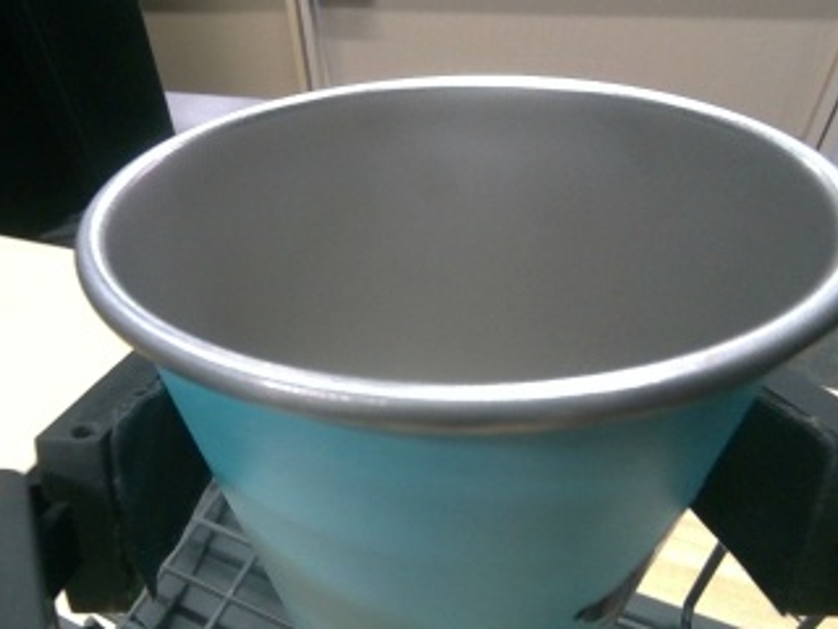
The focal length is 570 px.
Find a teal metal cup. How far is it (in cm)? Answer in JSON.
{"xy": [464, 284], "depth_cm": 11.2}
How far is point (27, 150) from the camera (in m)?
1.086
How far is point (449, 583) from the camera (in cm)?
5.5
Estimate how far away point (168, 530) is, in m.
0.077
